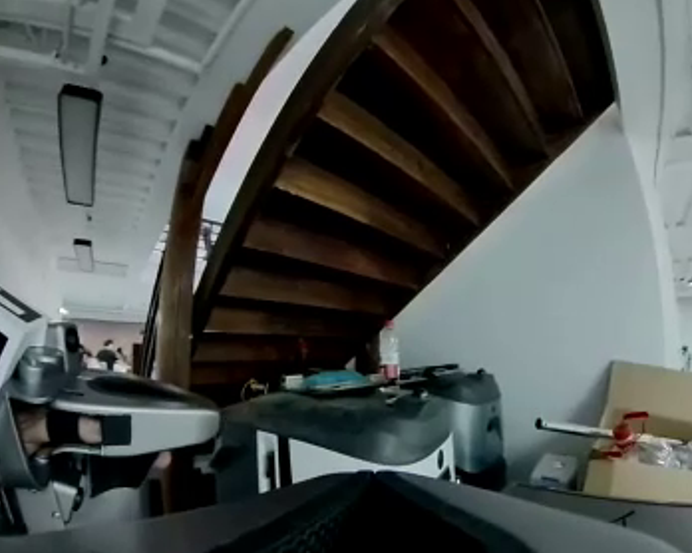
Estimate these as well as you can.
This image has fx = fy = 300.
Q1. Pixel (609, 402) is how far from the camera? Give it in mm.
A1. 959 millimeters.

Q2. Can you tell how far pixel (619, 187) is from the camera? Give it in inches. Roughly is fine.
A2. 47 inches.

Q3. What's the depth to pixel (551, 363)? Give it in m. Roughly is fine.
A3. 1.30 meters.

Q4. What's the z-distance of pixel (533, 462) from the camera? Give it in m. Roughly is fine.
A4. 1.22 meters.

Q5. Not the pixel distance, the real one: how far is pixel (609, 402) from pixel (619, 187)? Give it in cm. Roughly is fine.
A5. 110 centimeters.

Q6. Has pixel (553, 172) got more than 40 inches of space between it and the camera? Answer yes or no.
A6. Yes.

